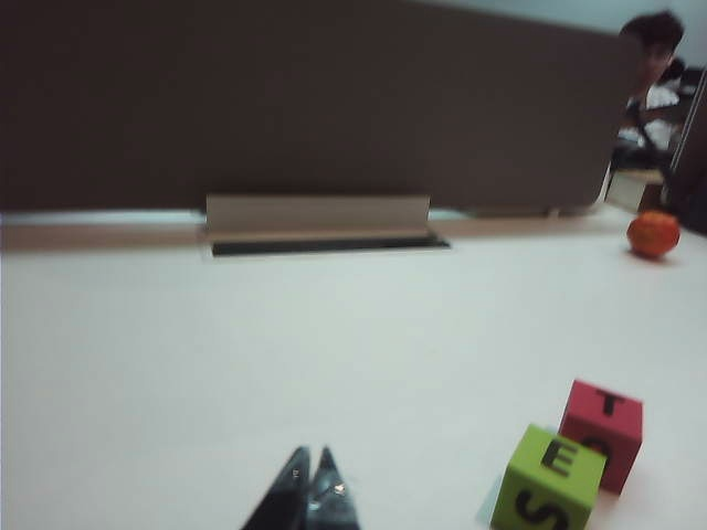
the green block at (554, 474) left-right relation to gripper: right
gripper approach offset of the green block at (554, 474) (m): 0.143
